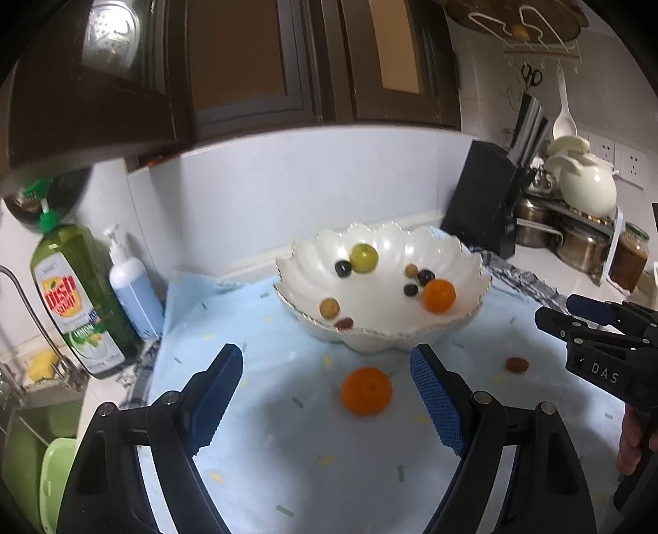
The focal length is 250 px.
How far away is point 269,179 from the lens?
363 millimetres

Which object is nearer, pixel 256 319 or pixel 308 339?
pixel 308 339

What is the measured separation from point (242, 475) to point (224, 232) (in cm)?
33.2

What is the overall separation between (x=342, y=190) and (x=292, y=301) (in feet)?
0.757

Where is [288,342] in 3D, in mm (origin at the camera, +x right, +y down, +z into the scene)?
(-47, 78, 303)

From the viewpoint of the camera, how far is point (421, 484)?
141 mm

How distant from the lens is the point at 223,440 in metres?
0.187

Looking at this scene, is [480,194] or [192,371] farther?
[480,194]

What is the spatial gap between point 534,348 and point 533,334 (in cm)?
2.5

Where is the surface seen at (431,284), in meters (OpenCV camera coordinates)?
(0.137, 0.007, 0.308)

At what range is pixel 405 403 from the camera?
21.3cm

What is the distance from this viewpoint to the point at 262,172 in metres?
0.353

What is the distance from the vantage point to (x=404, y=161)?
0.449 m

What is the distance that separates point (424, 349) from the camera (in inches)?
4.09

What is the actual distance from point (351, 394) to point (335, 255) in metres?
0.262

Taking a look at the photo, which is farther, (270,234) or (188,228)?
(270,234)

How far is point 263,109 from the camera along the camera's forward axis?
1.388 ft

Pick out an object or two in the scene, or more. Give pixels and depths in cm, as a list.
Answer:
- green fruit (364, 257): 39.2 cm
- blue cloth (246, 313): 35.9 cm
- small red fruit (517, 364): 21.0 cm
- loose orange (366, 391): 20.0 cm
- scalloped bowl (469, 263): 32.0 cm
